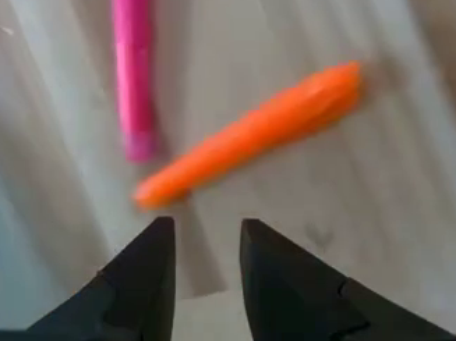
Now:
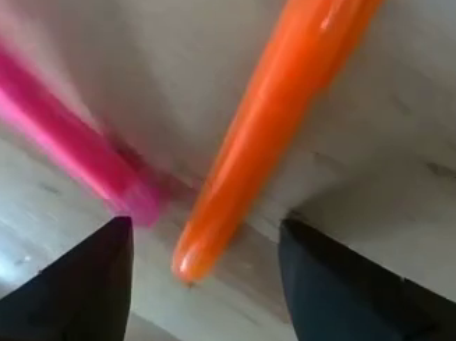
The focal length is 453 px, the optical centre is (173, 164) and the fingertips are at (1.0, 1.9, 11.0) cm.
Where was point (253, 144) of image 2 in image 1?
[224, 151]
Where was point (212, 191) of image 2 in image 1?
[185, 161]
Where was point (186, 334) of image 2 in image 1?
[112, 238]
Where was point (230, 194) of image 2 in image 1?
[193, 169]
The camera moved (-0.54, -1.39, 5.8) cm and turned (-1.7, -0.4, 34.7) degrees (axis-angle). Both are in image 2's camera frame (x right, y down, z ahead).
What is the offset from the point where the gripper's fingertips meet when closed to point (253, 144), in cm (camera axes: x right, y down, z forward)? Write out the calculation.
Match in image 1: (224, 151)
Lens distortion: small
With the camera's turn undone = (224, 151) rotated by (1.7, 0.4, -34.7) degrees = (207, 111)
Disparity in x = 207 - 253 = -46 px
Pixels from centre = 207 - 173 = 34 px
Depth = (focal length * move right - pixels from centre * move ahead) / disparity = (453 * (-0.54) - 34 * 5.8) / (-46) = (-244.62 - 197.2) / (-46) = -441.82 / (-46) = 9.6 cm
Right of the camera = (x - centre x) * depth / focal length = (253 - 173) * 9.6 / 453 = 1.7 cm
Down from the camera = (y - centre y) * depth / focal length = (144 - 164) * 9.6 / 453 = -0.4 cm
From the fingertips = (right, down, depth) - fingertips = (1.7, -0.4, 9.6) - (1.0, 1.9, 11.0) = (0.7, -2.3, -1.4) cm
Between the fingers? no
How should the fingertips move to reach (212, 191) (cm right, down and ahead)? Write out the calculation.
Match in image 1: (185, 161)
Lens distortion: small
With the camera's turn undone = (185, 161) rotated by (1.7, 0.4, -34.7) degrees = (180, 141)
Disparity in y = 141 - 191 = -50 px
Pixels from centre = 141 - 164 = -23 px
Depth = (focal length * move down - pixels from centre * move ahead) / disparity = (453 * (-1.39) - (-23) * 5.8) / (-50) = (-629.67 - (-133.4)) / (-50) = -496.27 / (-50) = 9.9 cm
Right of the camera = (x - centre x) * depth / focal length = (212 - 173) * 9.9 / 453 = 0.9 cm
Down from the camera = (y - centre y) * depth / focal length = (191 - 164) * 9.9 / 453 = 0.6 cm
From the fingertips = (right, down, depth) - fingertips = (0.9, 0.6, 9.9) - (1.0, 1.9, 11.0) = (-0.1, -1.3, -1.1) cm
Between the fingers? maybe
